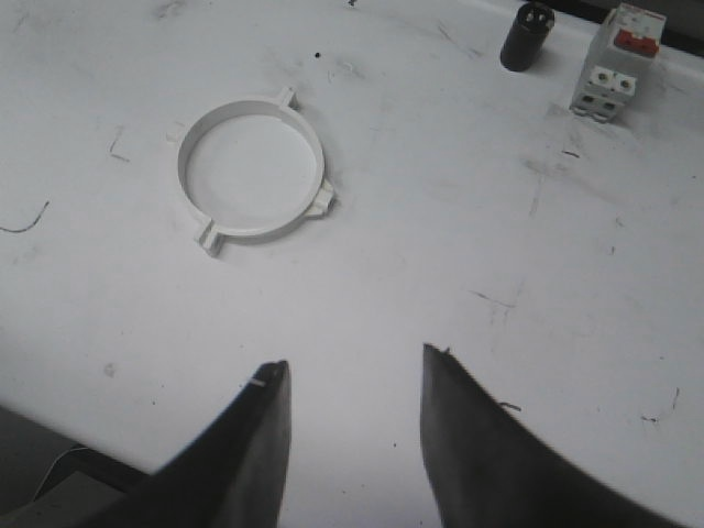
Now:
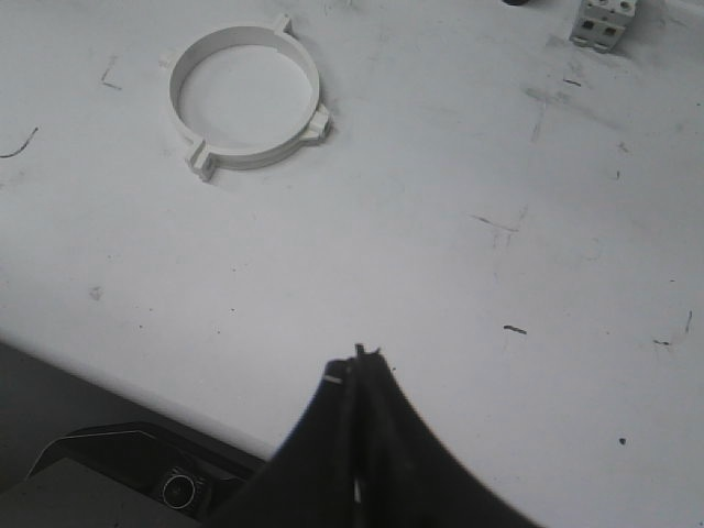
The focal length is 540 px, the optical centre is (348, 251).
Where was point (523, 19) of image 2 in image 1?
[523, 86]
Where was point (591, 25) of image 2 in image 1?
[590, 99]
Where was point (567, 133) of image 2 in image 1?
[564, 207]
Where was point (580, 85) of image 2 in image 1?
[578, 156]
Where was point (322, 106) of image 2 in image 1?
[327, 182]
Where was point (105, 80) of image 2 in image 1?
[113, 152]
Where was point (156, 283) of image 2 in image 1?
[167, 361]
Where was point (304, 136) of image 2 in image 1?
[309, 213]
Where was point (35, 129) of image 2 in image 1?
[46, 203]
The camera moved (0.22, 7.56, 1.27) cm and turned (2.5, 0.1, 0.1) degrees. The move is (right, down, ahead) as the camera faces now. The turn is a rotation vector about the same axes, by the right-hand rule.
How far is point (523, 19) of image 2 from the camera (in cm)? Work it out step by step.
Same point in image 1: (523, 86)
Lens distortion: small
Corrected for the turn = (523, 86) rotated by (-2.5, -0.1, -0.1) degrees = (520, 111)
Shift in y = 111 - 19 = 92 px
Pixels from centre = 111 - 251 = -140 px
Depth = (focal length * move down - pixels from centre * move ahead) / shift = (540 * 7.56 - (-140) * 1.27) / 92 = (4082.4 - (-177.8)) / 92 = 4260.2 / 92 = 46.3 cm
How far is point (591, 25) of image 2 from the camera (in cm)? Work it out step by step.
Same point in image 1: (590, 99)
Lens distortion: small
Corrected for the turn = (590, 99) rotated by (-2.5, -0.1, -0.1) degrees = (586, 124)
Shift in y = 124 - 25 = 99 px
Pixels from centre = 124 - 251 = -127 px
Depth = (focal length * move down - pixels from centre * move ahead) / shift = (540 * 7.56 - (-127) * 1.27) / 99 = (4082.4 - (-161.29)) / 99 = 4243.69 / 99 = 42.9 cm
